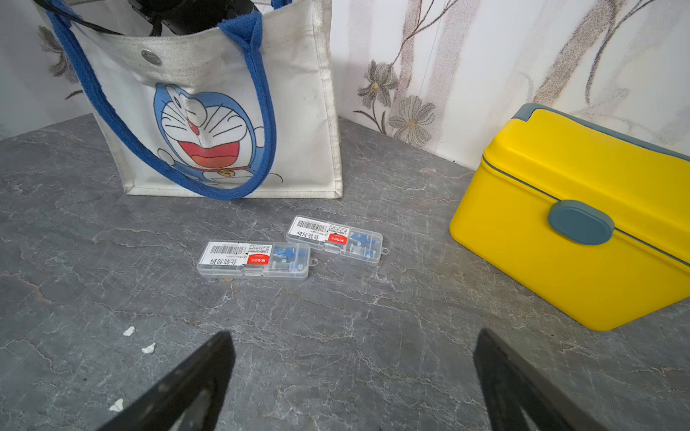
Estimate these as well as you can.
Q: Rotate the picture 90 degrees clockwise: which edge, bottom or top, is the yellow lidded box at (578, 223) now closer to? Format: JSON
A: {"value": "bottom"}
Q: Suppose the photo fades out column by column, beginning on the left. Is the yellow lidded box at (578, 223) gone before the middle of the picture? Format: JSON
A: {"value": "no"}
